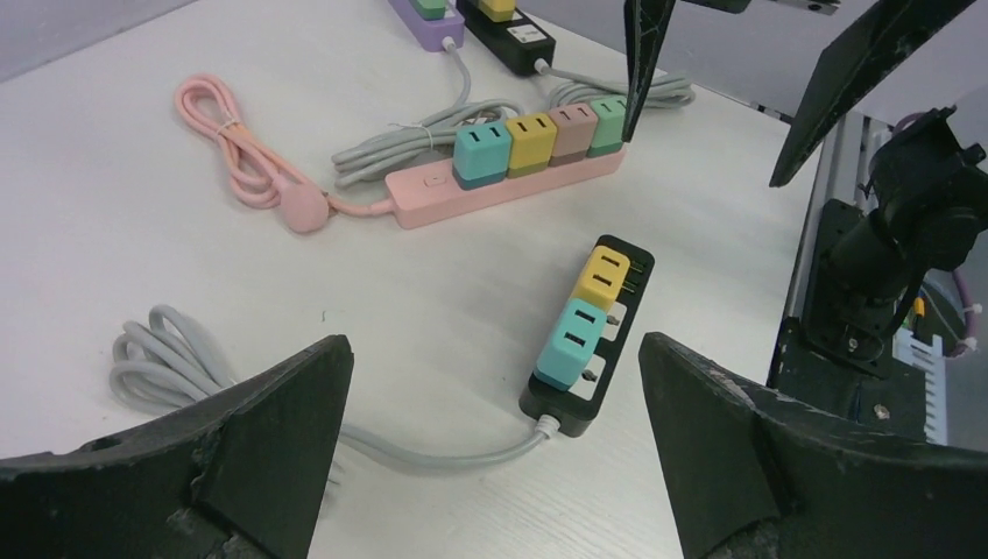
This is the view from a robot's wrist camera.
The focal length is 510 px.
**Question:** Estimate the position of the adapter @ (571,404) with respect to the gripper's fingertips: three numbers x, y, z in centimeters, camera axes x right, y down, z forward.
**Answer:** 4.5, 5.9, 16.7

